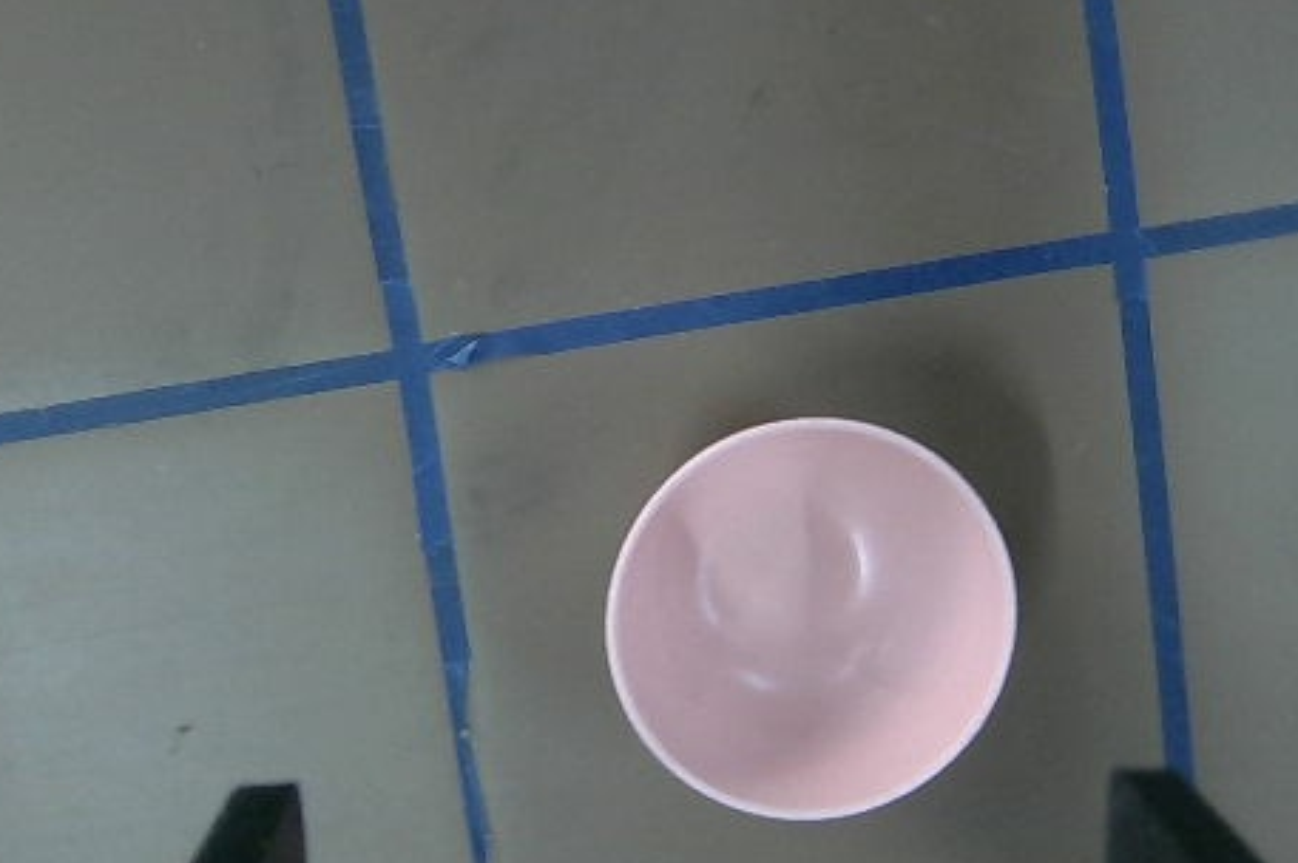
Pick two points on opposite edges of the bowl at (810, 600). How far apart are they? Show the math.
Actual size ≈ 11.9 cm
Edge pixels: (666, 765), (955, 476)
Size in pixels = sqrt((955 - 666)^2 + (765 - 476)^2) = 409 px
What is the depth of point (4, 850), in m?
0.434
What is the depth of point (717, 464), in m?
0.407
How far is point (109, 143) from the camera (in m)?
0.411
